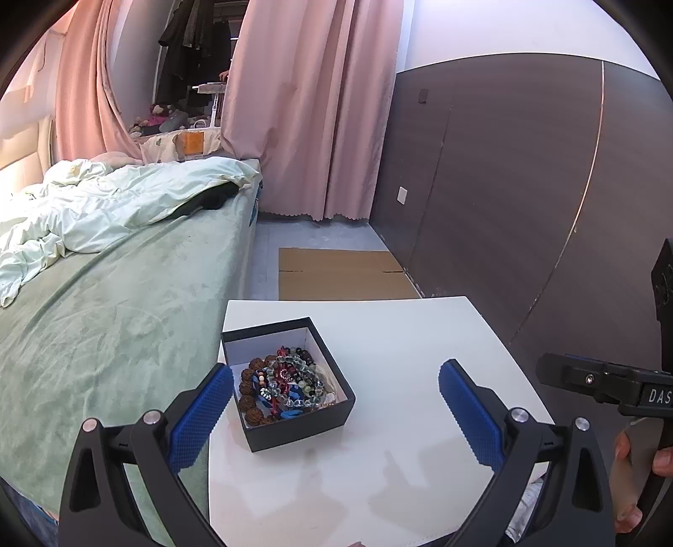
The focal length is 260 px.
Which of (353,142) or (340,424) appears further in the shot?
(353,142)

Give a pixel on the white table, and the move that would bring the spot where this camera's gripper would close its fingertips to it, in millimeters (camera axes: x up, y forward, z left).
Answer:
[400,463], offset (-148, 88, -66)

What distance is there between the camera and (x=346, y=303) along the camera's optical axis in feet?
1.39

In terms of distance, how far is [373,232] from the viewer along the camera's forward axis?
1850 mm

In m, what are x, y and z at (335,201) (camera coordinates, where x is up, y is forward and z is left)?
(0.603, 1.742, 0.012)

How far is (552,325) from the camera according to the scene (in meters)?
0.54

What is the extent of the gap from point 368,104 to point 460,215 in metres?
1.00

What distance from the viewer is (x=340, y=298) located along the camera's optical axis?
46.21 inches

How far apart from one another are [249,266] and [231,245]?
413 millimetres

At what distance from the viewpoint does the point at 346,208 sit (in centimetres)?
179.3

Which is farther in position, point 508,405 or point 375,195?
point 375,195

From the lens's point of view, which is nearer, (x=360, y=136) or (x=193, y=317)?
(x=193, y=317)

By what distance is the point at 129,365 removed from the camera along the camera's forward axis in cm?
24.7

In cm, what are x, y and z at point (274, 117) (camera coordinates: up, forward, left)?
(104.6, 130.0, 38.1)

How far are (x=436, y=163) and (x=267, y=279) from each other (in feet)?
3.27

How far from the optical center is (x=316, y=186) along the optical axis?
5.284 ft

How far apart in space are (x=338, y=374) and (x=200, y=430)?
0.608 feet

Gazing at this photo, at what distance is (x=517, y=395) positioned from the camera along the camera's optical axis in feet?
0.96

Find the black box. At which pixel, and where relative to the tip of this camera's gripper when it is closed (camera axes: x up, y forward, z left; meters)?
(295,429), offset (-0.095, 0.079, 0.038)
